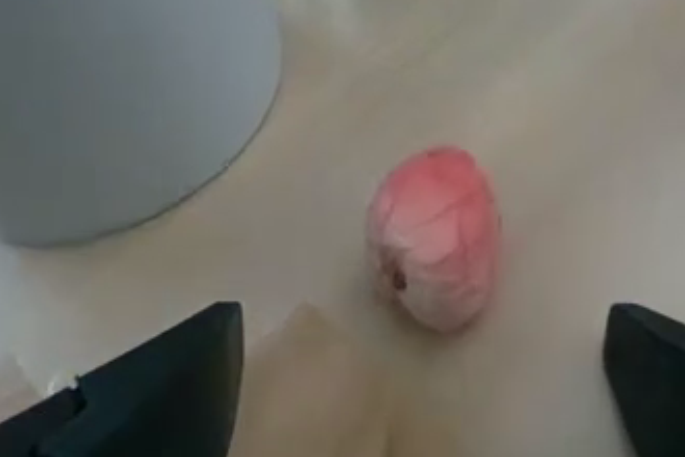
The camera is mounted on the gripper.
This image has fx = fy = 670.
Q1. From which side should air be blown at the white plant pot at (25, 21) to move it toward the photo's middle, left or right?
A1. Left.

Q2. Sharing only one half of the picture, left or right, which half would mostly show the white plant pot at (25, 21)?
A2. Left.

